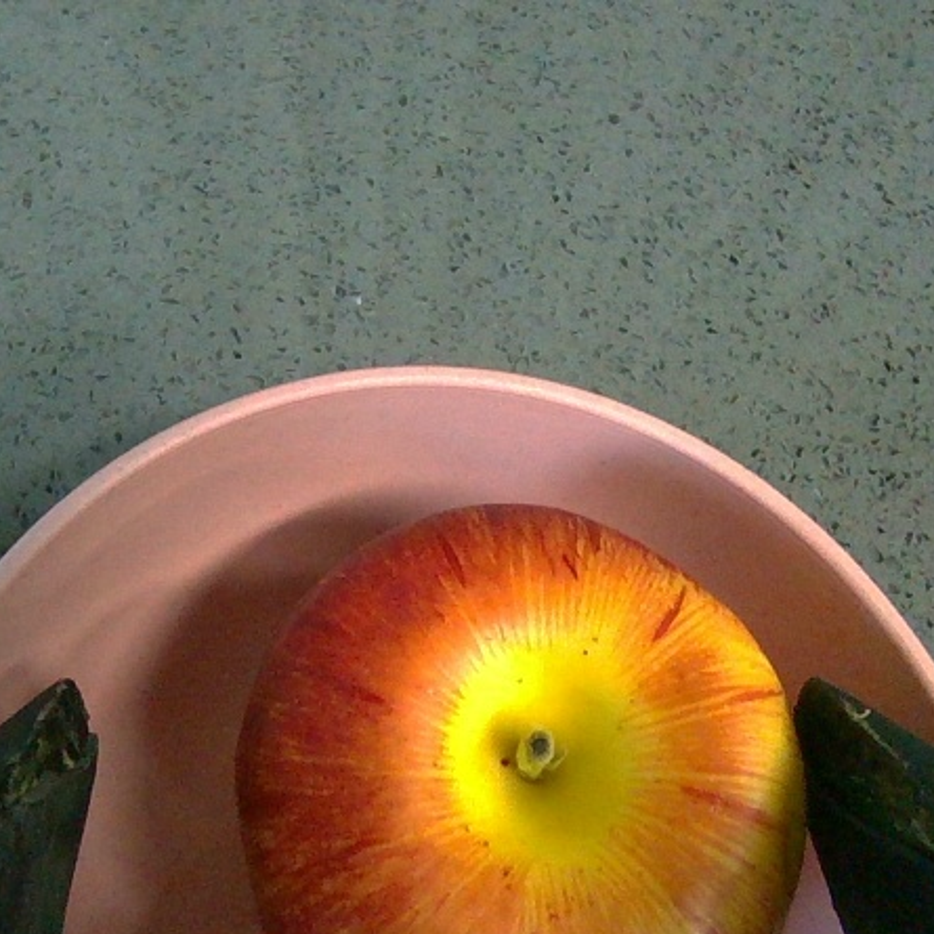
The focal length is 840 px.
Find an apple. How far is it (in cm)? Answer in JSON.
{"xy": [521, 771], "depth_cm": 8.8}
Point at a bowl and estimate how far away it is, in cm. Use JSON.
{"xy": [152, 588], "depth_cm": 12.7}
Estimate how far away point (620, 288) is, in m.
0.192
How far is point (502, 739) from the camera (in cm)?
8.9
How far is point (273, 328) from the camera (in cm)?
18.5
